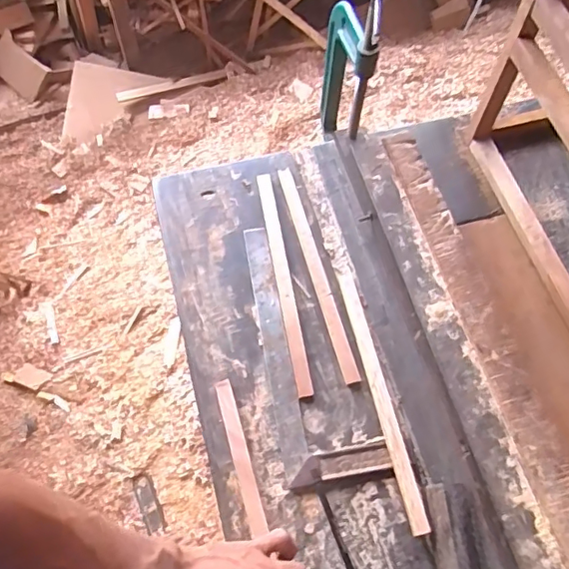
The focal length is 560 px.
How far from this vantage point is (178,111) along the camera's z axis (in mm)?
1716

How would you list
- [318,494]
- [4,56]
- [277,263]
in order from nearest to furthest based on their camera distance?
[318,494]
[277,263]
[4,56]

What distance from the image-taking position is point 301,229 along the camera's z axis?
69.0 cm

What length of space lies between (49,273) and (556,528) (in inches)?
52.77

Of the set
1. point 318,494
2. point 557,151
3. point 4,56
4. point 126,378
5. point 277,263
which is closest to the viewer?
point 318,494

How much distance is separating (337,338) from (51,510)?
351mm

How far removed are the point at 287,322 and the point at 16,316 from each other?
1051 millimetres

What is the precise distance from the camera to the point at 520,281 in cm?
67.0

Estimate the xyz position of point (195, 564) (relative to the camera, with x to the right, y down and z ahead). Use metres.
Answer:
(-0.075, 0.236, 0.471)

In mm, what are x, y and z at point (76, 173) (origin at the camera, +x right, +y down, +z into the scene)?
(-612, -327, 1644)

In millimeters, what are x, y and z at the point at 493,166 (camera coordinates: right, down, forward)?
(267, -151, 713)

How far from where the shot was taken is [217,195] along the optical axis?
0.71m

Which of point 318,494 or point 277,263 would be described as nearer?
point 318,494

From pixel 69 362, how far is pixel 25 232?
0.47 meters

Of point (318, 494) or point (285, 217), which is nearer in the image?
point (318, 494)

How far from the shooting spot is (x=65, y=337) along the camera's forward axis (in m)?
1.37

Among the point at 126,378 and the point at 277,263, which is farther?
the point at 126,378

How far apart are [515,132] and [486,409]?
38.7cm

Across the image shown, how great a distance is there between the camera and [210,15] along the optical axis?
1669 millimetres

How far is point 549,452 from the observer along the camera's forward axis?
1.737 feet

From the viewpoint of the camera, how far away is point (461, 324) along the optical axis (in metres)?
0.59

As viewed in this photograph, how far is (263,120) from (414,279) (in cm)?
117.8

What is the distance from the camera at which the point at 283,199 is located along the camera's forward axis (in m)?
0.71
